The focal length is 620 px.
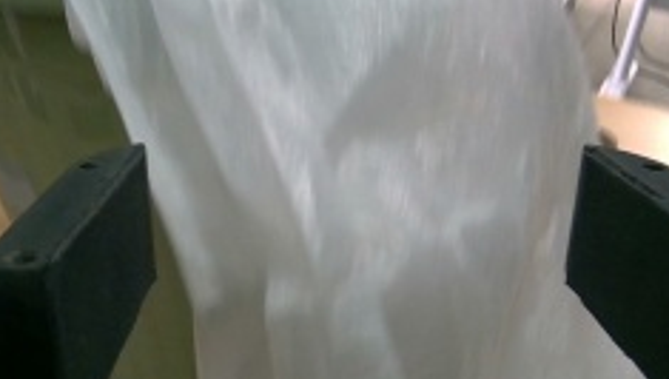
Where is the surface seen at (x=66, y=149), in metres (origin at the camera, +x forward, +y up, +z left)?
(0.175, 0.012, 0.077)

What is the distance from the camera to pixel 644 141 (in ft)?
1.523

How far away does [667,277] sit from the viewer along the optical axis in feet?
0.262

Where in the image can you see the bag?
[345,161]

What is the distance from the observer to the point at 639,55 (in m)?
2.061

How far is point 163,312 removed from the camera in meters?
0.220

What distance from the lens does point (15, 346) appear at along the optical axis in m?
0.065

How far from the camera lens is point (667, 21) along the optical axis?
7.583 ft

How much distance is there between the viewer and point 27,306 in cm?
6.3

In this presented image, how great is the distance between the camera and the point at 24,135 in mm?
176
